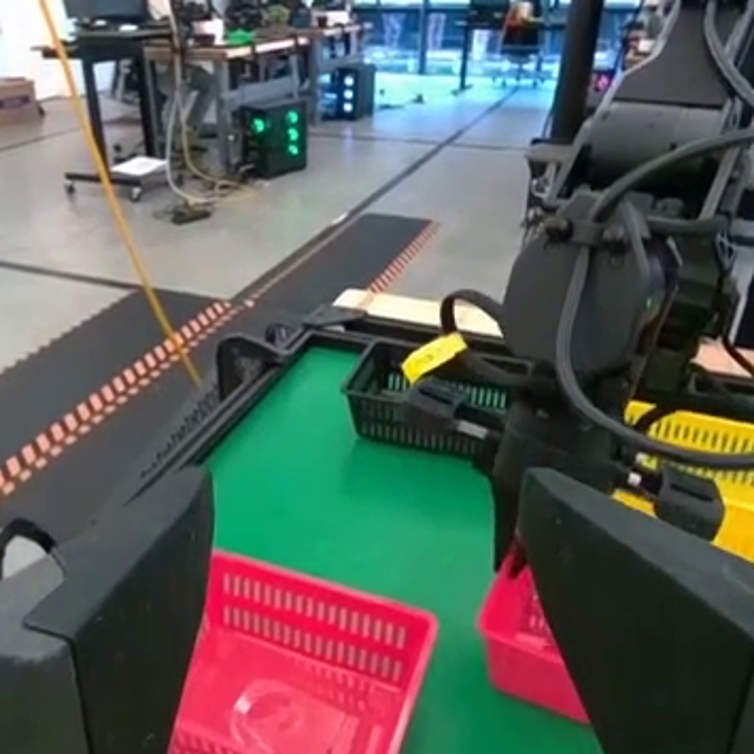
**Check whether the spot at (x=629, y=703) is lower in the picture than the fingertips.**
yes

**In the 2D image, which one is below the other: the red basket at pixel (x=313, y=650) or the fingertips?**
the red basket at pixel (x=313, y=650)

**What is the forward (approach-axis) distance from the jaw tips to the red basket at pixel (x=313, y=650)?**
approx. 24.3 cm

